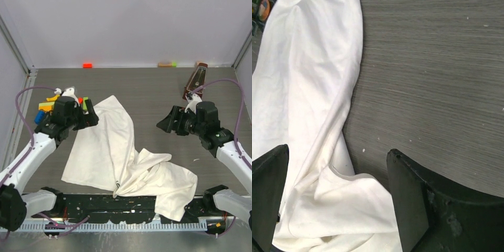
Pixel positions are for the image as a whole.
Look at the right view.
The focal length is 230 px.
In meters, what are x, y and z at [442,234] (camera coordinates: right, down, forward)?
(0.019, 0.033, 0.073)

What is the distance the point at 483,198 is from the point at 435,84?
0.748ft

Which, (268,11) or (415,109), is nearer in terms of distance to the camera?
(415,109)

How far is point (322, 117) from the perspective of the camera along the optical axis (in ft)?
1.139

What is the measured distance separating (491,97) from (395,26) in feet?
0.490

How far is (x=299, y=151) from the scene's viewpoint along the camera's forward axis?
0.365 metres

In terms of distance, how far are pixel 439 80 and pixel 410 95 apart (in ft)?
0.126

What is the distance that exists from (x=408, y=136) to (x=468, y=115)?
0.072 metres

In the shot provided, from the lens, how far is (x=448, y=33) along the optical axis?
0.918 ft

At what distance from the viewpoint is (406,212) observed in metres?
0.107

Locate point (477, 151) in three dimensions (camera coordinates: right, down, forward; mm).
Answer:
(105, 27, 262)

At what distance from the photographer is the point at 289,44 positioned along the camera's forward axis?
15.77 inches

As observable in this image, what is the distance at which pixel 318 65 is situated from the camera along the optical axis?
35.9cm

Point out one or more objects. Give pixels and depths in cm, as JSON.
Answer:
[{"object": "shirt", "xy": [301, 79], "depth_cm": 35.3}]

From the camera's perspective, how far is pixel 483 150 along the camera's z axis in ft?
0.853

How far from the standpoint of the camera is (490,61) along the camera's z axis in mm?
260

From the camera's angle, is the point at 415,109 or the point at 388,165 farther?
the point at 415,109

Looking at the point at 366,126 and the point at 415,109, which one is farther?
the point at 366,126
